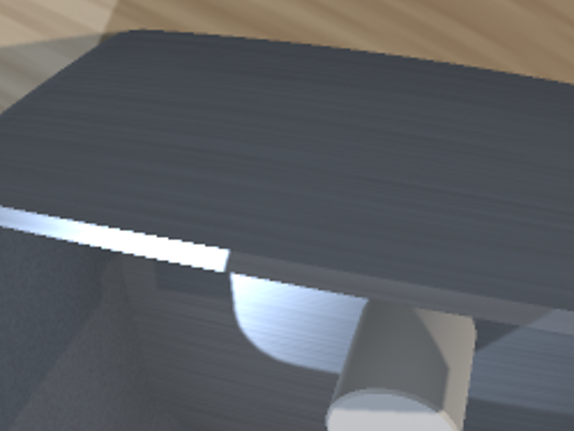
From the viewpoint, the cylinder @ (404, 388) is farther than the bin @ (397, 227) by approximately 54 millimeters.
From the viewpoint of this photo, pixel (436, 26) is 143 millimeters away.
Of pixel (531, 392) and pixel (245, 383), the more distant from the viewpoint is pixel (245, 383).
